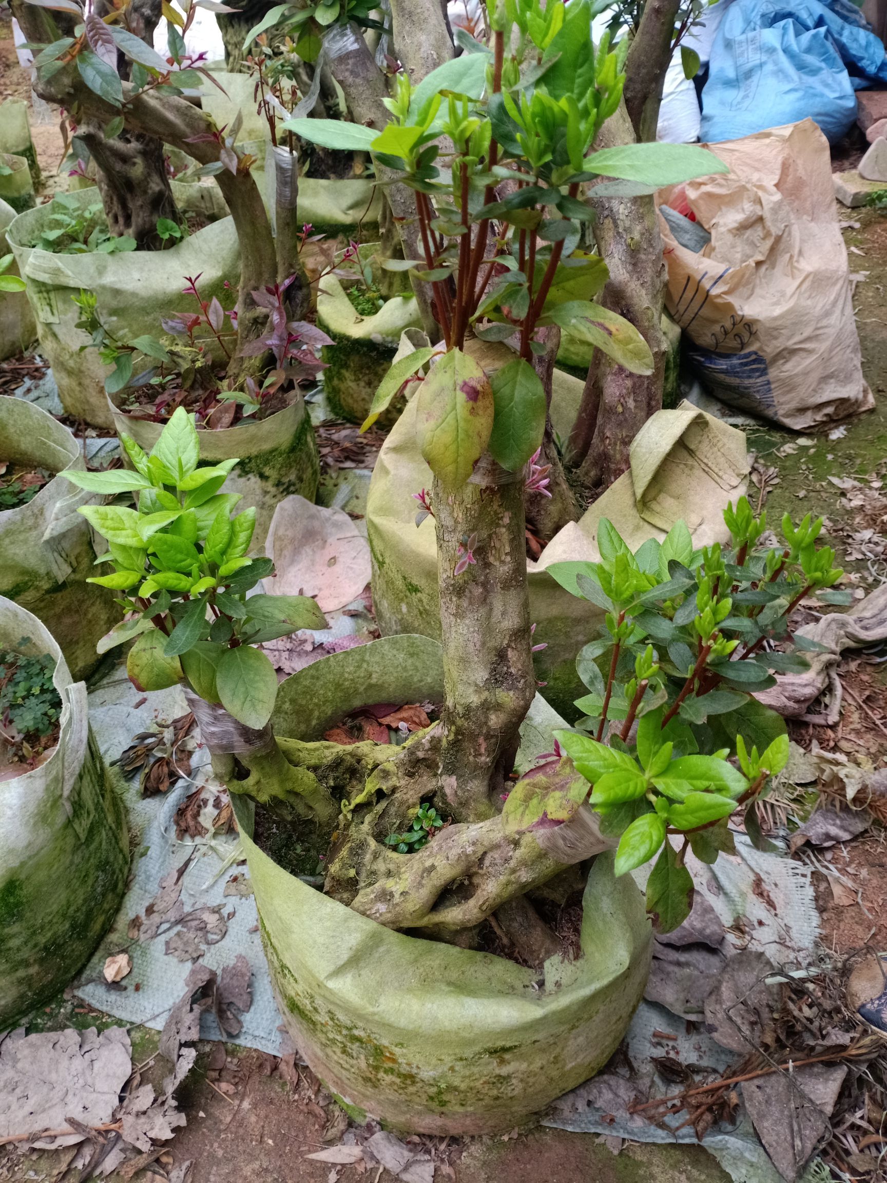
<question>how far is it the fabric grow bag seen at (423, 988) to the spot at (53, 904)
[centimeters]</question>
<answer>44.9 cm</answer>
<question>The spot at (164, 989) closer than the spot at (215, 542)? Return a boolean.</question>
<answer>false</answer>
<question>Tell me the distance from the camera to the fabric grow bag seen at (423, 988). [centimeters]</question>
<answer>91.4 cm</answer>
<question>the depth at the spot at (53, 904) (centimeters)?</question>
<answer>112.9 cm</answer>
